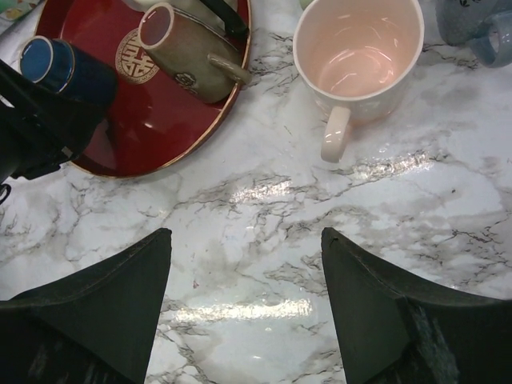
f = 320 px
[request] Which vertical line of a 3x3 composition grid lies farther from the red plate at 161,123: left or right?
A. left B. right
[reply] B.
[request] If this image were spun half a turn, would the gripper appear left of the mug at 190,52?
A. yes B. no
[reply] A.
